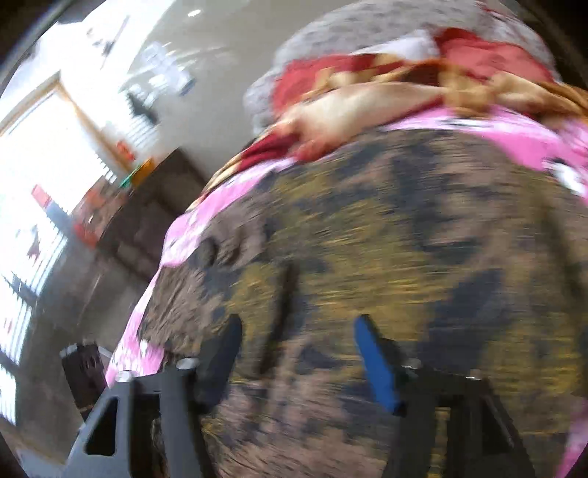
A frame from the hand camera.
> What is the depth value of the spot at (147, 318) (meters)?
It's roughly 0.346m from the lens.
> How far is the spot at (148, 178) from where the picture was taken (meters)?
About 1.434m from the camera.
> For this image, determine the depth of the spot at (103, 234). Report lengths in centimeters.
Looks like 142.1cm.
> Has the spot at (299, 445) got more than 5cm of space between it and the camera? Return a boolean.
true
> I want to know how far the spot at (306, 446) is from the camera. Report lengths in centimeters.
It's 11.6cm away.
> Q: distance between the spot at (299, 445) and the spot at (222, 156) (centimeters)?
The distance is about 169.9cm.
